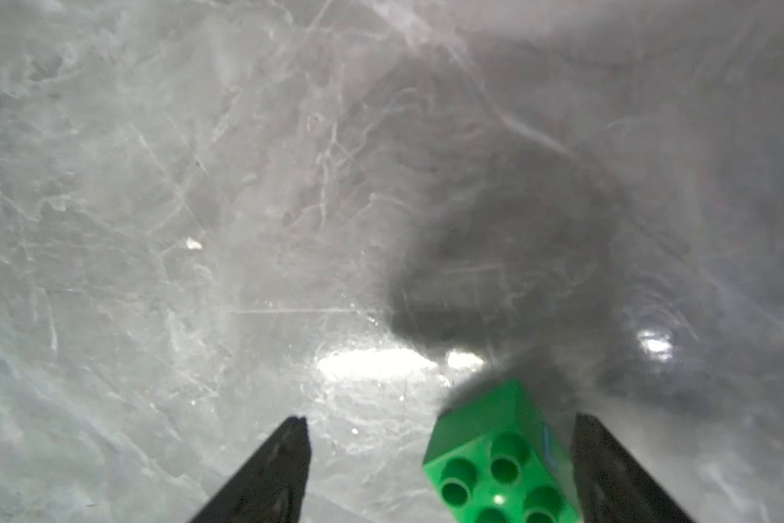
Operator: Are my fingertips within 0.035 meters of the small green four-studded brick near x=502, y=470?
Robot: Yes.
